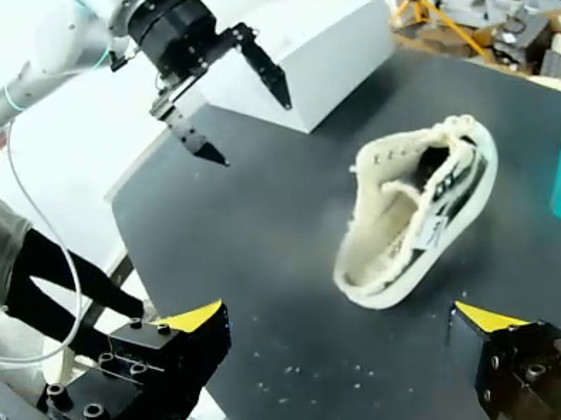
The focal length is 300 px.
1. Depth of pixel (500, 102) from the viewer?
about 35.2 cm
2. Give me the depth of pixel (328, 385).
about 26.3 cm
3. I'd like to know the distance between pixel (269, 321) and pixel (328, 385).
about 10.3 cm
